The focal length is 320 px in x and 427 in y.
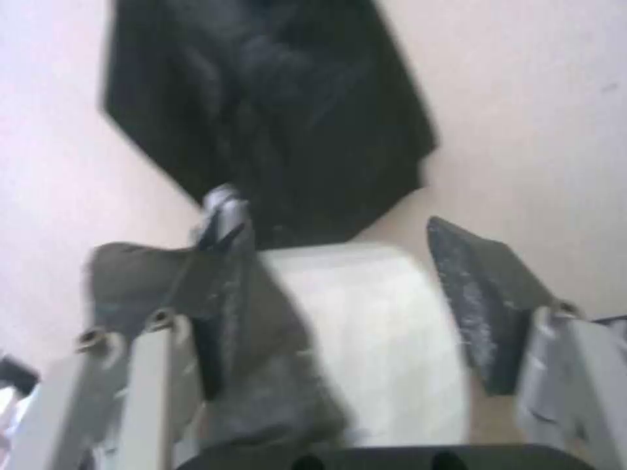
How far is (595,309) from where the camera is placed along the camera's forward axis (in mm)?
514

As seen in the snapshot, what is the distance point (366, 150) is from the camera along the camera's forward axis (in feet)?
1.230

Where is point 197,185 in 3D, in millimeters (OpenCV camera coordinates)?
(-162, -51, 436)

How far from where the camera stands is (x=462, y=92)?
35.9 centimetres

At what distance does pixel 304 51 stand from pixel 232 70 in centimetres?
7.9

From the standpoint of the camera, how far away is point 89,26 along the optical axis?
1.282 ft

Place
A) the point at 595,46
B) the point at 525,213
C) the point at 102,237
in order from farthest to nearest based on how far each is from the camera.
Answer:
1. the point at 102,237
2. the point at 525,213
3. the point at 595,46

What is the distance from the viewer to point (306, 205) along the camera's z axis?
418mm

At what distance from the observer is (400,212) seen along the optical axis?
0.477 m

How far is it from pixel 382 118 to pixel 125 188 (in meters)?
0.455

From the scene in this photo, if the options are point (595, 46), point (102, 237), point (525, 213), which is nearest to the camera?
point (595, 46)

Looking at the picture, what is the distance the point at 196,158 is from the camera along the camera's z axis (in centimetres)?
41.1

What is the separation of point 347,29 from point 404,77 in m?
0.079

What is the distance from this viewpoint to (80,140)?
503 mm

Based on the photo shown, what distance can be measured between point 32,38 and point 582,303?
86.0 cm

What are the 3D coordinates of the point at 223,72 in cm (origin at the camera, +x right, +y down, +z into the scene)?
(-10.0, -13.4, 34.5)

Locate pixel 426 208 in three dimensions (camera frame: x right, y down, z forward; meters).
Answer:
(0.165, -0.029, 0.466)

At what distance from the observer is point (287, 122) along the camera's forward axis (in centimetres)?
36.1

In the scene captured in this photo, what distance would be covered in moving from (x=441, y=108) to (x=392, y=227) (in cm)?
16.4

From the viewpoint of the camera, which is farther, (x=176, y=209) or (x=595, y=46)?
(x=176, y=209)

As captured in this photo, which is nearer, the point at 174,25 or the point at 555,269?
the point at 174,25

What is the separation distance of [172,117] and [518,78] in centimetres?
39.6
